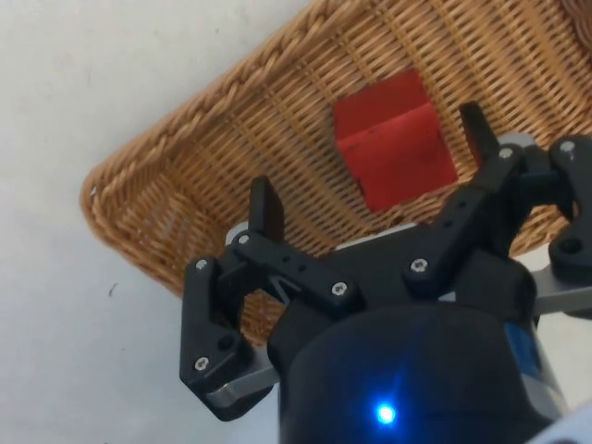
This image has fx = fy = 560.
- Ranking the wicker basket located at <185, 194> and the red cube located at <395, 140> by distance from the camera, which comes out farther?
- the wicker basket
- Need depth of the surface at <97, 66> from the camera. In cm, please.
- 32.8 cm
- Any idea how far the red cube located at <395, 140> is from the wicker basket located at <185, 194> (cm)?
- 14.7 cm
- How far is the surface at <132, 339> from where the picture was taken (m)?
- 0.469 m
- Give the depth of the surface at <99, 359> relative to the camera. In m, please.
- 0.485 m
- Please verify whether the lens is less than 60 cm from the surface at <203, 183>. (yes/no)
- yes
